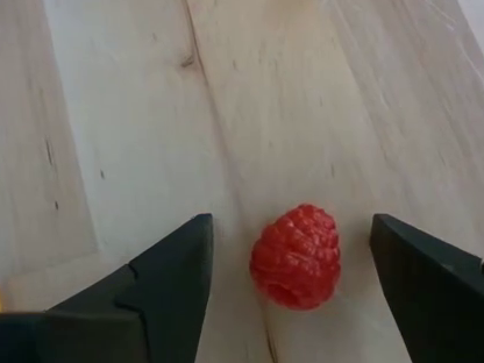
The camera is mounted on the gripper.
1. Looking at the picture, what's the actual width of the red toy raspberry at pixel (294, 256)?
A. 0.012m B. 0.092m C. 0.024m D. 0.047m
C
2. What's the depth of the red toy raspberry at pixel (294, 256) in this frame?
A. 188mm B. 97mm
B
